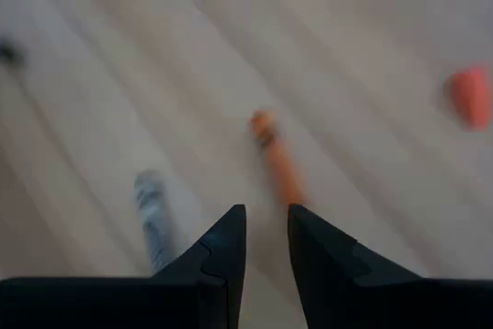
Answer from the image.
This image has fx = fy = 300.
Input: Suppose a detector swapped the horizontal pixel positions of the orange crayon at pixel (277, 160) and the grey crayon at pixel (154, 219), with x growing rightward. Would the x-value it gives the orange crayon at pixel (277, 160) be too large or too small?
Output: too small
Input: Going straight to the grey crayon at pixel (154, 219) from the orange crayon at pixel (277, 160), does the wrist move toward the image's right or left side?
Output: left
